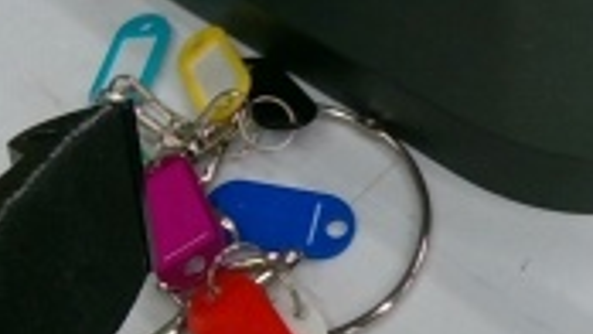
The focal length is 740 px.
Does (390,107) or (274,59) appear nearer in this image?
(390,107)

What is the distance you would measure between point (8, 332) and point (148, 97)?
20.7 centimetres

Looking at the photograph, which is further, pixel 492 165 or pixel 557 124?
pixel 557 124

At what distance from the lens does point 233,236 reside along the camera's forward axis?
22.9cm

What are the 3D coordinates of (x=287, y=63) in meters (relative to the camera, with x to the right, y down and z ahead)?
(-0.002, -0.038, 0.270)

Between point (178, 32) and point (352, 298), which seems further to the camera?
point (178, 32)

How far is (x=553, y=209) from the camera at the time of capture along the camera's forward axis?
0.752ft

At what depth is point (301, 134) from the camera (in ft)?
0.849

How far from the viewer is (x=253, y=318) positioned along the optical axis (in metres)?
0.206

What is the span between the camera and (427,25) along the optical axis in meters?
0.279

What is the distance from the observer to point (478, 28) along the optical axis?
0.903 feet

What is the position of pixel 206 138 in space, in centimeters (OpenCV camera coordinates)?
(-2.9, -1.0, 25.1)

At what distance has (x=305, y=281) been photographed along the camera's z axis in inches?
9.00

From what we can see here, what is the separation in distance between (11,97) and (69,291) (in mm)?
223

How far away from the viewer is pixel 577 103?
250mm

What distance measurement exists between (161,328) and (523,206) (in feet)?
0.374

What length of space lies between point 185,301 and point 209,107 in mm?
71
